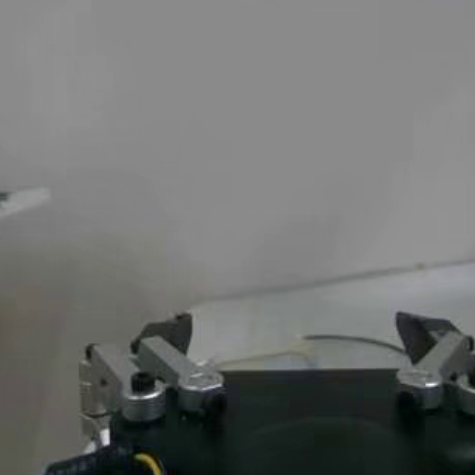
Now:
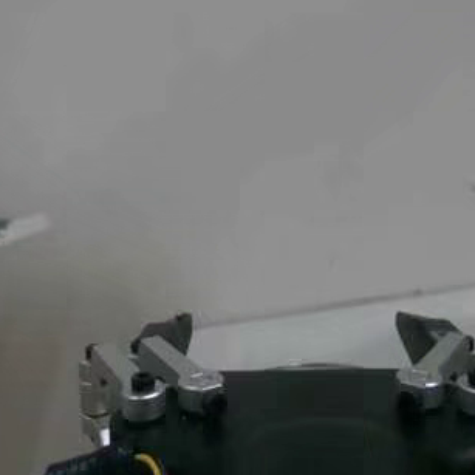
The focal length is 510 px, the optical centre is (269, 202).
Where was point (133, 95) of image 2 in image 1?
[133, 66]
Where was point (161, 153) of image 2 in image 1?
[162, 126]
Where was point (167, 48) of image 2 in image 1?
[167, 18]
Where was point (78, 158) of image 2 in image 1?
[78, 131]
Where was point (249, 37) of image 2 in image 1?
[251, 6]
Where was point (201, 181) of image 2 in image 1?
[203, 154]
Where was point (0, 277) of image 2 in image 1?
[2, 251]
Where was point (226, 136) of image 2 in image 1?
[228, 108]
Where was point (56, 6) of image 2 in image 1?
out of view
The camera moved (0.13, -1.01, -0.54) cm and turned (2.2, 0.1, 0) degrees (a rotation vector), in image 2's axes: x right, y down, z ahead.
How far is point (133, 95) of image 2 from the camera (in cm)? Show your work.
In image 1: (133, 66)
Lens distortion: small
With the camera's turn undone = (133, 66) rotated by (-2.2, -0.1, 0) degrees = (133, 87)
Shift in y = 87 - 95 = -8 px, too small to triangulate
Depth ≈ 69.6 cm
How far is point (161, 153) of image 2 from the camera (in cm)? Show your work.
In image 1: (162, 126)
Lens distortion: small
With the camera's turn undone = (162, 126) rotated by (-2.2, -0.1, 0) degrees = (162, 146)
Shift in y = 146 - 153 = -7 px, too small to triangulate
Depth ≈ 70.3 cm
